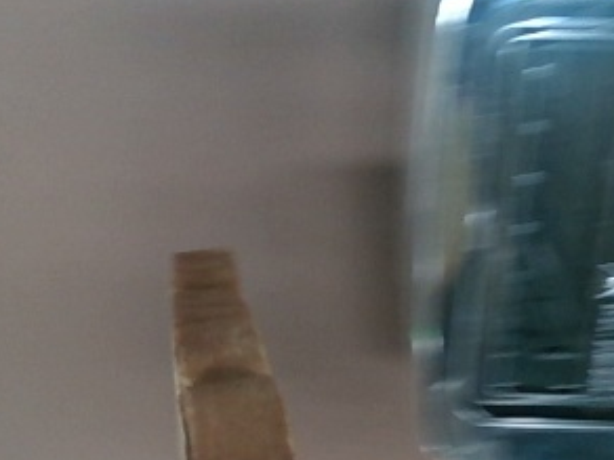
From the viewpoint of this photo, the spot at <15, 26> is 0.477 m away.
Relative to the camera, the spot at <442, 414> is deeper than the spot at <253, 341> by 0.167 m.
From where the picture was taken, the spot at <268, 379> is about 0.153 m away.
